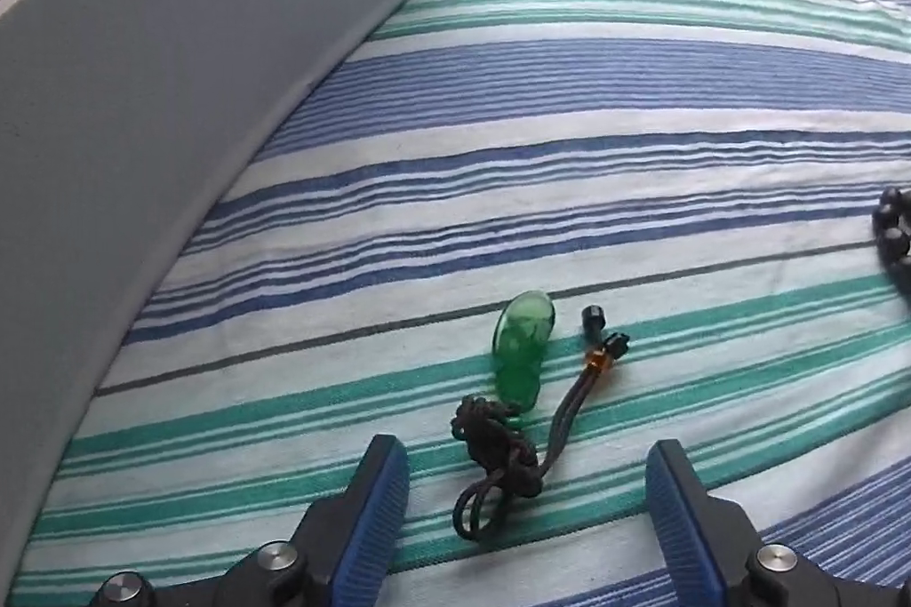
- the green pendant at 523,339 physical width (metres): 0.014
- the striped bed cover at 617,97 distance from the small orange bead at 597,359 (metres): 0.114
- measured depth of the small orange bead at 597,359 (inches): 5.4
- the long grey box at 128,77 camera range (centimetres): 10.3
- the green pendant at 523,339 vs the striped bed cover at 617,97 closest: green pendant
